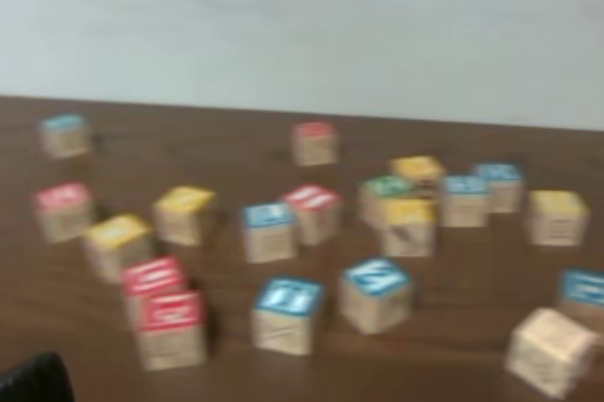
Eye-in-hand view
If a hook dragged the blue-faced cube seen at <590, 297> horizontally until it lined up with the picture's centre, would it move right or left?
Left
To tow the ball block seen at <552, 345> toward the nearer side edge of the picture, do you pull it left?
No
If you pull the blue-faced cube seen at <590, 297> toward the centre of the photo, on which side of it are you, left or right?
Left
